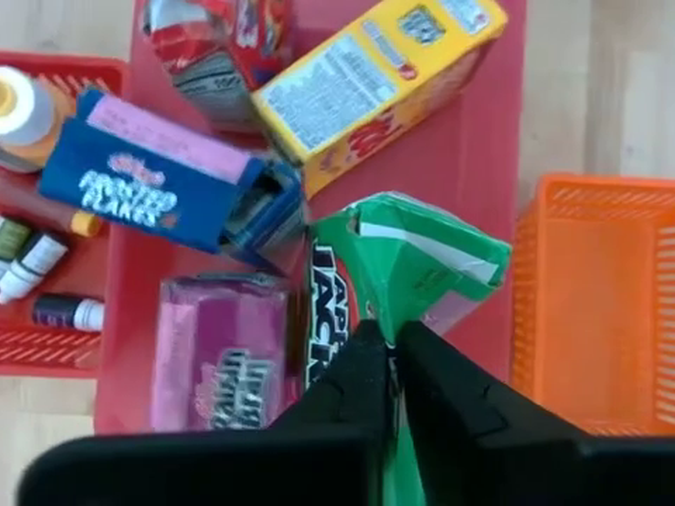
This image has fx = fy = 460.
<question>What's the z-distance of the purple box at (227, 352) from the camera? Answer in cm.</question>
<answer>Close to 15.0 cm.</answer>
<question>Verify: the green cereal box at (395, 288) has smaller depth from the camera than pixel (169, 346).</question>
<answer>yes</answer>
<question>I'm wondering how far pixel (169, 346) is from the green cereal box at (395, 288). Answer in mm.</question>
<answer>approx 85 mm</answer>
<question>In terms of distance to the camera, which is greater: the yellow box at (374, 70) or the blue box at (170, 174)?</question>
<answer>The yellow box.</answer>
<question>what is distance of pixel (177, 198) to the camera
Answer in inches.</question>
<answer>It's roughly 5.7 in from the lens.</answer>
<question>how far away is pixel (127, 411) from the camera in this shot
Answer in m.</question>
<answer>It's 0.204 m away.</answer>
